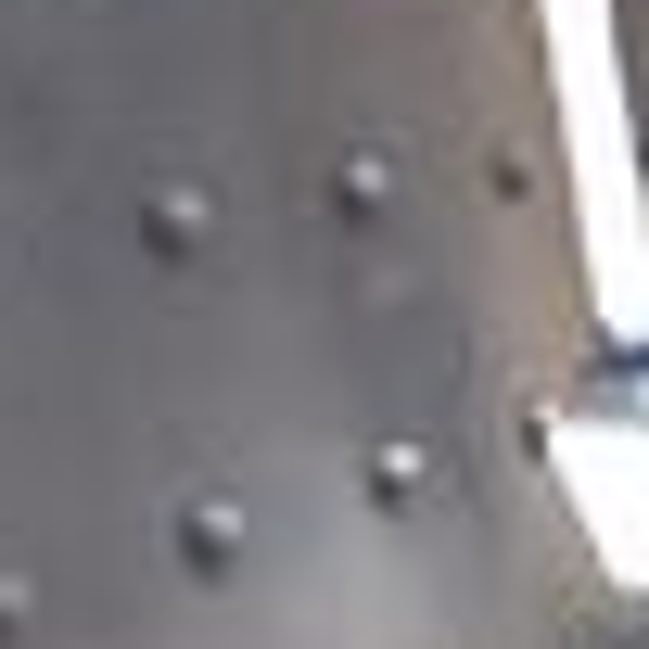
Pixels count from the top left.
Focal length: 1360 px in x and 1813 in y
distance camera to the spot at pixel [349, 426]:
14.7 centimeters.
the spot at pixel [235, 273] camera range:
13.9 centimeters.
the spot at pixel [439, 528] distance from viewpoint:
15.4 centimeters.
distance between the spot at pixel [349, 426] and the spot at pixel [451, 515]:
1.7 centimeters.
camera-to-spot at pixel [95, 6] distance:
13.0 centimeters.
foreground pick, the spot at pixel [57, 515] vs the spot at pixel [451, 515]:
The spot at pixel [57, 515].
camera range to the spot at pixel [502, 362]:
16.1 centimeters.
